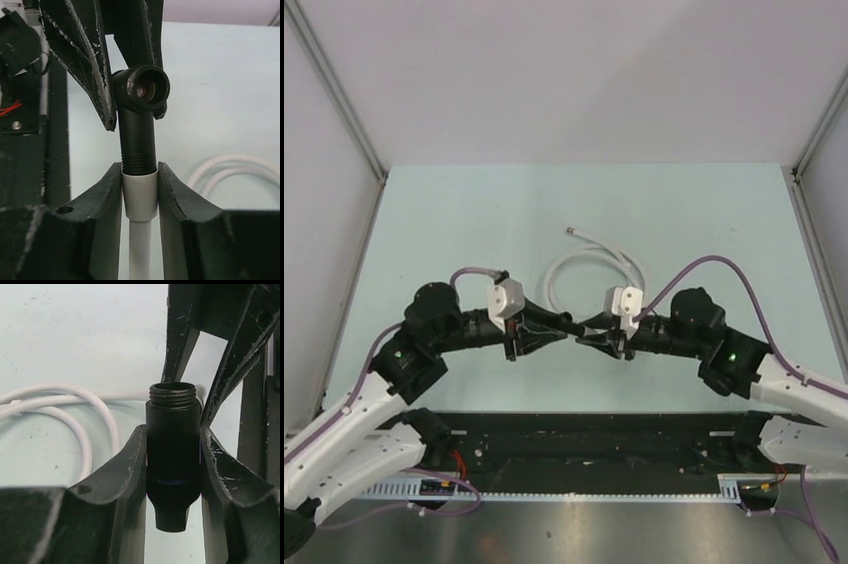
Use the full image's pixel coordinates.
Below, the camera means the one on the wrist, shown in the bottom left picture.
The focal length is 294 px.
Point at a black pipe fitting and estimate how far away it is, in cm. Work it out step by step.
Position in the image: (172, 466)
Edge pixels: (174, 381), (174, 532)
Apparent size = 532 - 381 = 151 px
True size ≈ 6.6 cm
Depth = focal length * true size / apparent size = 294 * 6.6 / 151 = 12.9 cm
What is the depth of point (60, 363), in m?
0.524
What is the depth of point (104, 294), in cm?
64.9
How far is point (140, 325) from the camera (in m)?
0.586
